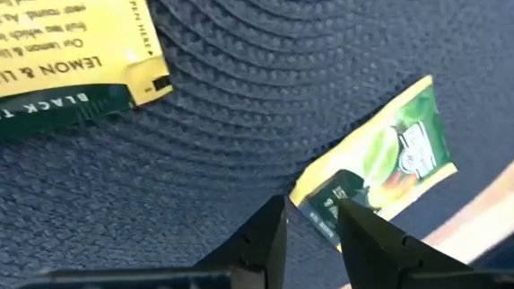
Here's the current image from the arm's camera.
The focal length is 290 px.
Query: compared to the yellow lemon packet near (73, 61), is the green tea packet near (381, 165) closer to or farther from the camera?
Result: farther
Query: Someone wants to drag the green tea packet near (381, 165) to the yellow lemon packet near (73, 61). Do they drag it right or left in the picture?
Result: left
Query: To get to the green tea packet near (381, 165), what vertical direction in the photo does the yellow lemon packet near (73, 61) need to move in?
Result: down
